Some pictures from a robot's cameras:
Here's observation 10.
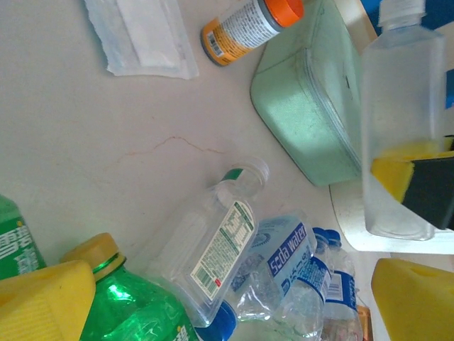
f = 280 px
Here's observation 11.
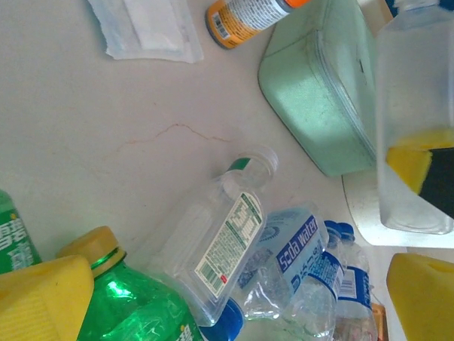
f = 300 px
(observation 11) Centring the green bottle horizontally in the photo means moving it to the right.
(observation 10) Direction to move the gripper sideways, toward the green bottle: left.
